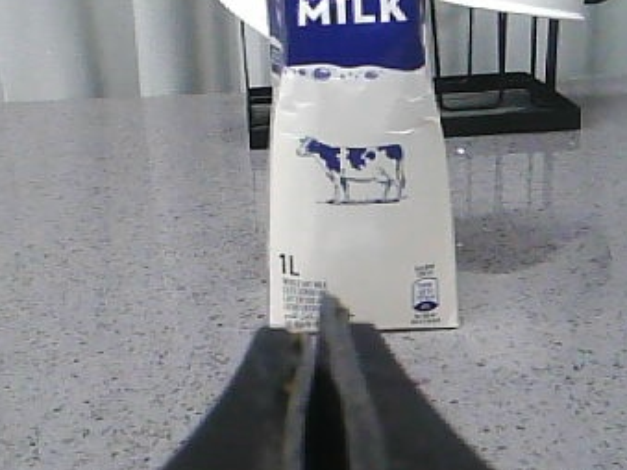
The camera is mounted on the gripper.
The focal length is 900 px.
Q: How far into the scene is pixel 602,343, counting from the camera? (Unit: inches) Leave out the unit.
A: 13.6
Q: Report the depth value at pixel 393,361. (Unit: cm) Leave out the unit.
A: 10.8
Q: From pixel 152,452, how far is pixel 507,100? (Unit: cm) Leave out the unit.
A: 45.6
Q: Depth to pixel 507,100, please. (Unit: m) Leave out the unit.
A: 0.670
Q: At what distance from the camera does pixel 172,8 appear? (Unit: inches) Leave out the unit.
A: 29.5
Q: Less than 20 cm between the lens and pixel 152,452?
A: nope
